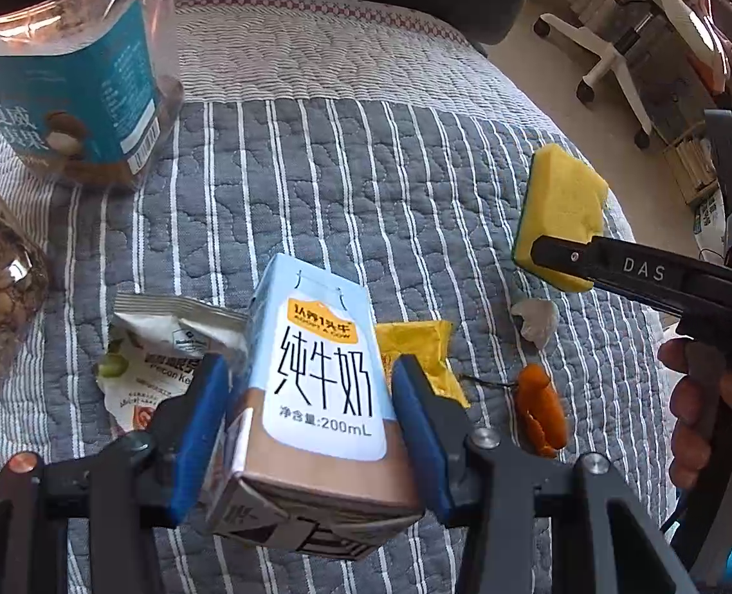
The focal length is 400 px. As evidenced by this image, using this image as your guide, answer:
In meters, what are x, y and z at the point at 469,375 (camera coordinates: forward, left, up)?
(0.237, -0.064, -0.048)

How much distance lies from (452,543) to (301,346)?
17.6cm

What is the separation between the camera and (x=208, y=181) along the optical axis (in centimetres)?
20.6

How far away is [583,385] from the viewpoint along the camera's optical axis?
0.884 feet

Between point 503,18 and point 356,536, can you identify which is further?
point 503,18

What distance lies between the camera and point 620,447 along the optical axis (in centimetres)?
27.3

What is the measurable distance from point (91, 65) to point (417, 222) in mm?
205

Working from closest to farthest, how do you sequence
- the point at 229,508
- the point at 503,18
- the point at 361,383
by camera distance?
the point at 229,508 → the point at 361,383 → the point at 503,18

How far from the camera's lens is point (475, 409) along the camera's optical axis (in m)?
0.231

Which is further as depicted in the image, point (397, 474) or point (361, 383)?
point (361, 383)

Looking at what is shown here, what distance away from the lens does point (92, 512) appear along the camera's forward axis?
4.9 cm

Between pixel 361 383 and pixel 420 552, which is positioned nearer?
pixel 361 383

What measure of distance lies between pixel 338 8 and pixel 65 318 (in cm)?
33.4

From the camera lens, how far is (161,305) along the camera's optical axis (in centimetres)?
15.3

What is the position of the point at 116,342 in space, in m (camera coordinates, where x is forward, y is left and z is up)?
(0.160, 0.116, -0.023)

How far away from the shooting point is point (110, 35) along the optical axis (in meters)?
0.099

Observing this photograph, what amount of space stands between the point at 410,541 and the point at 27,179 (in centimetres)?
31.5

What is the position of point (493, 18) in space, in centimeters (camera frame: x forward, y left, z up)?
(34.7, -15.5, 30.1)

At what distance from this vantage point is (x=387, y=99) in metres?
0.267

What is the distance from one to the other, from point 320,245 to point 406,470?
15.5cm

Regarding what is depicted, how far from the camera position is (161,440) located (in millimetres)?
72

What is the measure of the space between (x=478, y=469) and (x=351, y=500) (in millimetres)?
27

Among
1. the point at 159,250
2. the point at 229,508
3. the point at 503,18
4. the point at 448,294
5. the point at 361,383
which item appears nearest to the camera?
the point at 229,508
